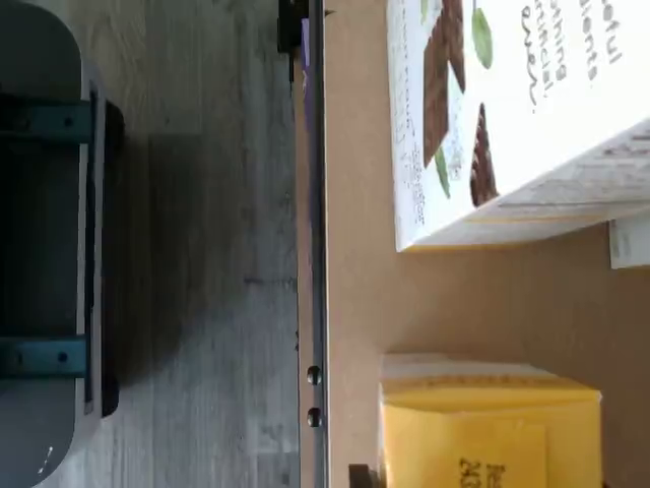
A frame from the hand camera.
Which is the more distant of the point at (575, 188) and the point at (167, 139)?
I'd go with the point at (167, 139).
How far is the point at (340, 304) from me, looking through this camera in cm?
Close to 26 centimetres.
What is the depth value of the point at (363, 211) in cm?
Roughly 26 centimetres from the viewpoint.
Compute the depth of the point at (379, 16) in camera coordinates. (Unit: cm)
Roughly 27 centimetres.
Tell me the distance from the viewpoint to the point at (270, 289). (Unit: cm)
Looks like 97 centimetres.
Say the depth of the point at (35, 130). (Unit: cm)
That's 61 centimetres.
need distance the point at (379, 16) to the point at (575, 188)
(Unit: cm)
I'd say 17 centimetres.
